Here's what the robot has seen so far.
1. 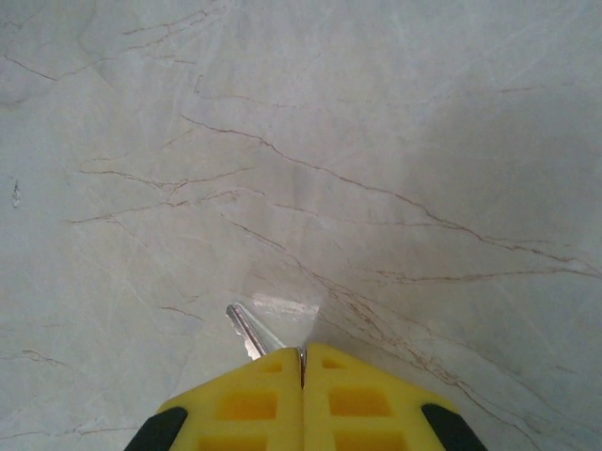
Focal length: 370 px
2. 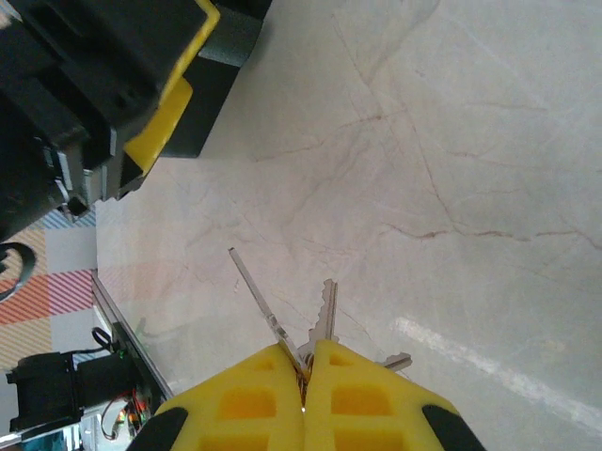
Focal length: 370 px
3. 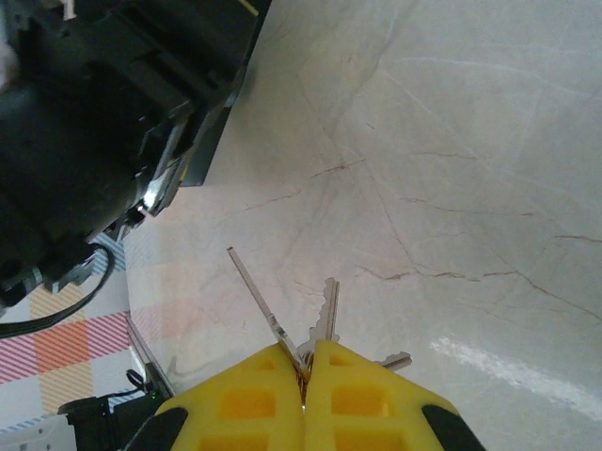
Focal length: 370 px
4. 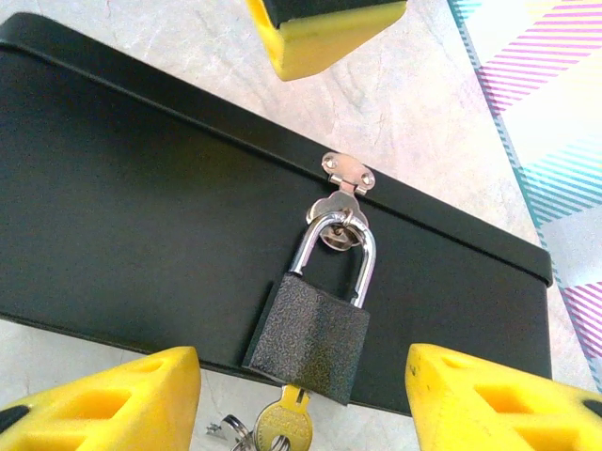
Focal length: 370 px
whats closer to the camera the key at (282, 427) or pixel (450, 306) The key at (282, 427) is nearer the lens.
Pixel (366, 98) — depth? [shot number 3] Roughly 5.9 inches from the viewpoint.
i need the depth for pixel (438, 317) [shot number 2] About 5.5 inches from the camera.
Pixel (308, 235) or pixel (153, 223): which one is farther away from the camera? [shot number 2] Pixel (153, 223) is deeper.
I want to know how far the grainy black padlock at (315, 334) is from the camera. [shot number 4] Around 4.3 inches.
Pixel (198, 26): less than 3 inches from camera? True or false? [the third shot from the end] False.
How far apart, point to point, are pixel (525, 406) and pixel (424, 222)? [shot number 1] About 1.7 inches.
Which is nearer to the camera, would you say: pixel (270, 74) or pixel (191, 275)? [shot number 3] Pixel (270, 74) is in front.
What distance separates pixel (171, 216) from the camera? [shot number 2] It's about 14.0 inches away.
